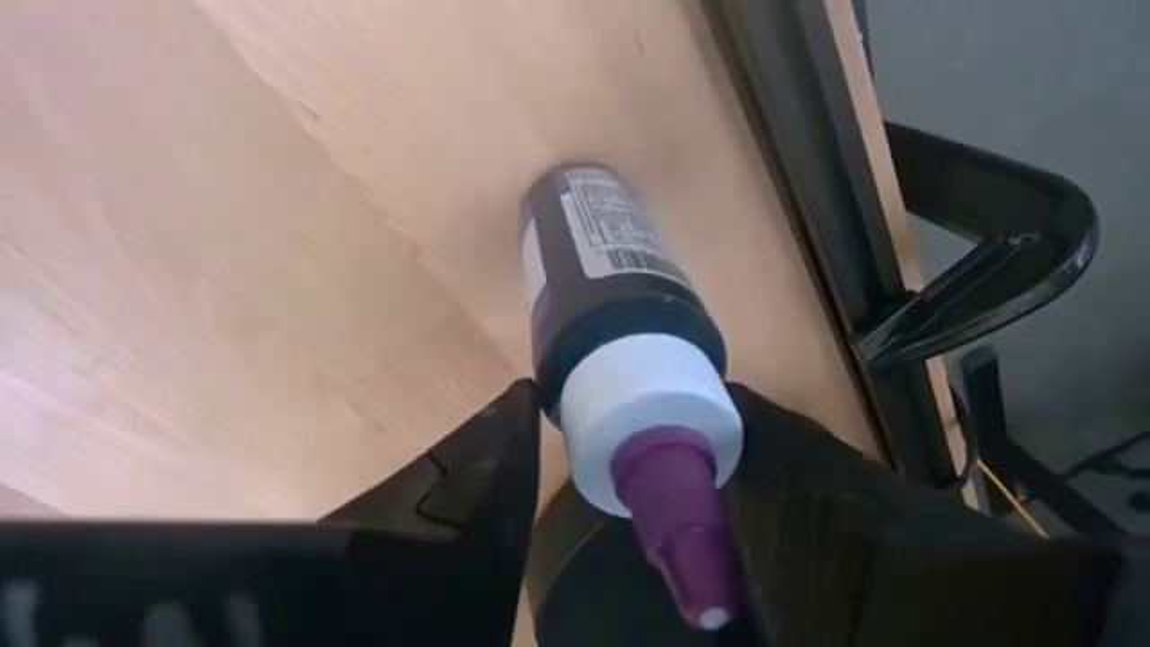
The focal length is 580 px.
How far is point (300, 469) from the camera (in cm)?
19.1
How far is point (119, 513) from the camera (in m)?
0.185
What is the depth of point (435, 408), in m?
0.189
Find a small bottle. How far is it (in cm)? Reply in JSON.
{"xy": [629, 351], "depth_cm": 8.7}
